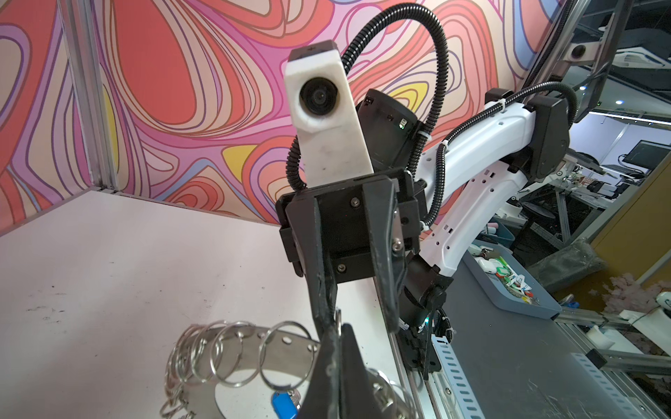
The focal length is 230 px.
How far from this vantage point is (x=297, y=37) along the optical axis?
0.52 metres

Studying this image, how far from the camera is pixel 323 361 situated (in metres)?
0.07

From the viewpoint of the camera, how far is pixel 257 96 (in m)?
0.57

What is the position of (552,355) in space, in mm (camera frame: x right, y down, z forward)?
(476, 312, 521)

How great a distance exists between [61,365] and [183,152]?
1.528ft

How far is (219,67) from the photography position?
0.54 metres

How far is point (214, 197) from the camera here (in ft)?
2.25

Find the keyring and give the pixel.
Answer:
[263,350]

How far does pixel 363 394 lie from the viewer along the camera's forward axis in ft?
0.20

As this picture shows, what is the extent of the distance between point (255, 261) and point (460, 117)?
62.0 cm

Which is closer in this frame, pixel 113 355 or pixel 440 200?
pixel 440 200

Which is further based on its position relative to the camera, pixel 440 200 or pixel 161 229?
pixel 161 229

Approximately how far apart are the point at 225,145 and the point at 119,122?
255 millimetres

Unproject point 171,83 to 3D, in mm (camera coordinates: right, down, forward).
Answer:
(-391, -268, 551)

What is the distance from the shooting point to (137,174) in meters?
0.65

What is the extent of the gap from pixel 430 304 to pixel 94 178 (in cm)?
85.4

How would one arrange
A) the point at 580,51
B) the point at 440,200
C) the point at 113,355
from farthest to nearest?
the point at 580,51 > the point at 113,355 > the point at 440,200

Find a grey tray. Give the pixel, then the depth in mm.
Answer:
(516,287), 690 mm

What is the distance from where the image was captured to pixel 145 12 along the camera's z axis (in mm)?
492
